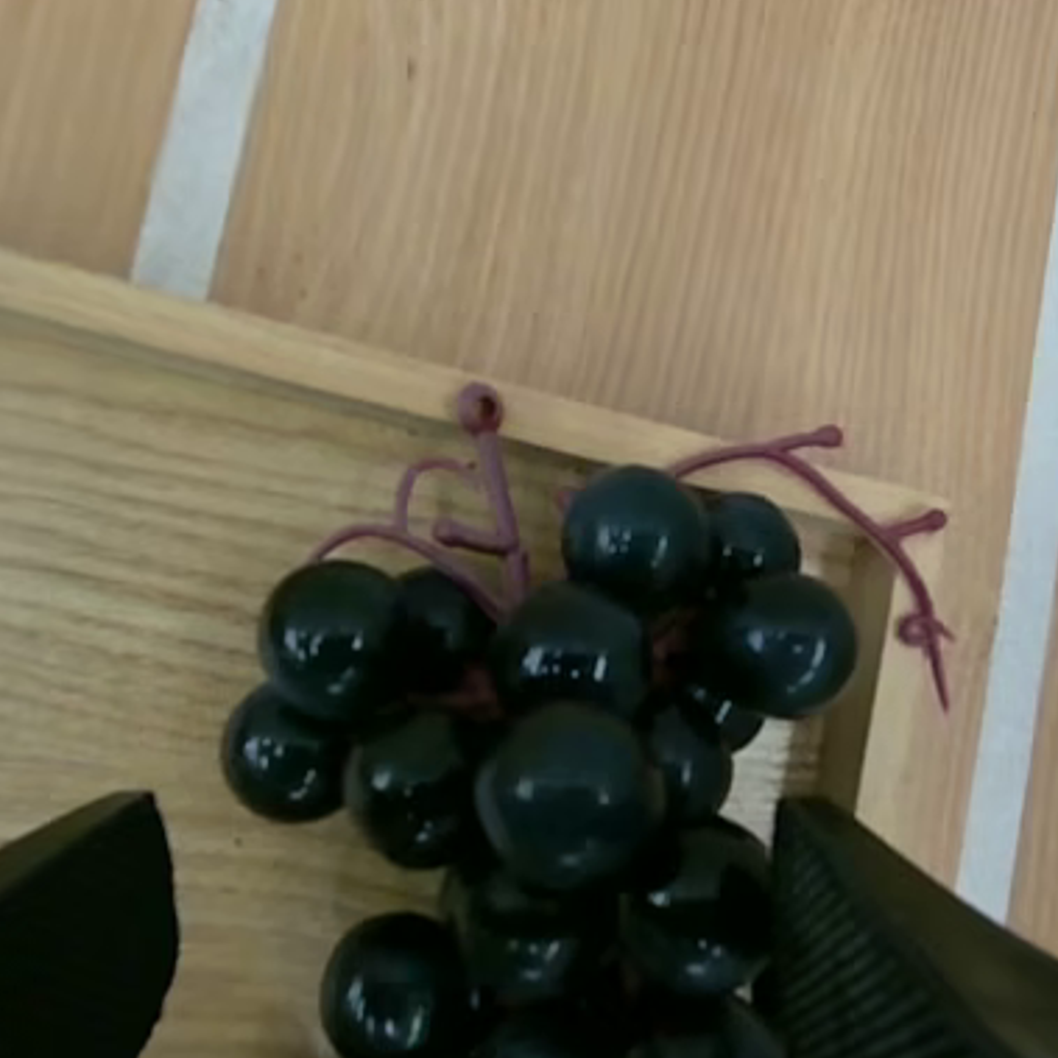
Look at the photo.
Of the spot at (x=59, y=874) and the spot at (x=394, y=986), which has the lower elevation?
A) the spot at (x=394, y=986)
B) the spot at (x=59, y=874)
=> A
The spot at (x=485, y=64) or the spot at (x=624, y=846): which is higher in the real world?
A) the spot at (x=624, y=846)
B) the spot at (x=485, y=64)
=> A
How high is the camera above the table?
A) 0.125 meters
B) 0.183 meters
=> B
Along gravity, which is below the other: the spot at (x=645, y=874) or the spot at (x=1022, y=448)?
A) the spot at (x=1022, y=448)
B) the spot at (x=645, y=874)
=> A
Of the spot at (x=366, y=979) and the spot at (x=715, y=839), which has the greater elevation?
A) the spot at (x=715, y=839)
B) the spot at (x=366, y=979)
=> A
